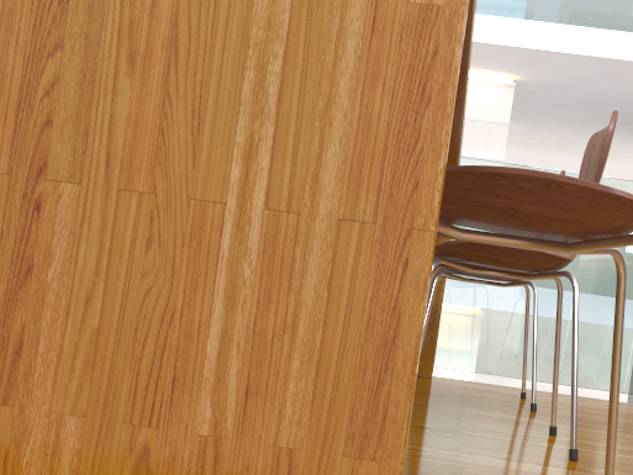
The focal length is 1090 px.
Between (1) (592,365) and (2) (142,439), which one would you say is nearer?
(2) (142,439)

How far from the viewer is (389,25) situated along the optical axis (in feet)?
2.32

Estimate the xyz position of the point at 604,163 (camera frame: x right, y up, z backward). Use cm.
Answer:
(56, 14, -213)

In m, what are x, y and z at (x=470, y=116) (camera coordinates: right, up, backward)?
(1.38, 1.08, -9.83)

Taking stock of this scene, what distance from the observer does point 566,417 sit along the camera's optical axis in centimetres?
298

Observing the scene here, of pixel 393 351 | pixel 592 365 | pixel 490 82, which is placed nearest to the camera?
pixel 393 351

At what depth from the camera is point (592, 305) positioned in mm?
3910

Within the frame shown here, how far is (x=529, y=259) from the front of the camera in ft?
7.04

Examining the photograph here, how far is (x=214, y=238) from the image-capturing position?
0.71 m

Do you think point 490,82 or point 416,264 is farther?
point 490,82

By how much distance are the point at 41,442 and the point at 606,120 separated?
1090cm

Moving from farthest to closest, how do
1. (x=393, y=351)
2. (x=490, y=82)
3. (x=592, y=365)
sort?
1. (x=490, y=82)
2. (x=592, y=365)
3. (x=393, y=351)

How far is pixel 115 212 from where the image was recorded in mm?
720

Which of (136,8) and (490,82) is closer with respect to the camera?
(136,8)

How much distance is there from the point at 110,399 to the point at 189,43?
24 centimetres

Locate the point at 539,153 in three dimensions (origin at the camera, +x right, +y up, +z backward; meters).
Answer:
(2.83, 1.06, -13.83)

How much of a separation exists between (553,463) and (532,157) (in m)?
12.2

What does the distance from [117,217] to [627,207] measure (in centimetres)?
54

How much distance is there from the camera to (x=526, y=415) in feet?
9.49

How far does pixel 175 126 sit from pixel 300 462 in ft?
0.76

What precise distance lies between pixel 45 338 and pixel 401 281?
0.24 metres

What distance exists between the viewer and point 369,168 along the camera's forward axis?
2.31ft

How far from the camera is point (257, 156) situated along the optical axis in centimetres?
71
